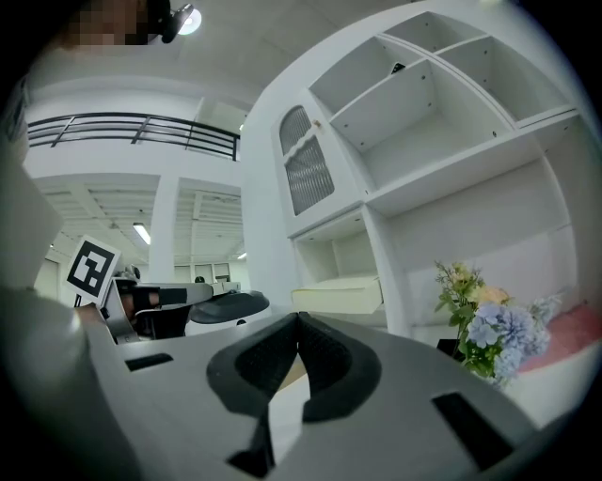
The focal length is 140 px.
the spot at column 178, row 270 observed depth ... 4034 mm
distance camera to the spot at column 173, row 208 ... 1128 mm
the spot at column 273, row 136 to the spot at column 363, row 290 depth separation ... 354 mm
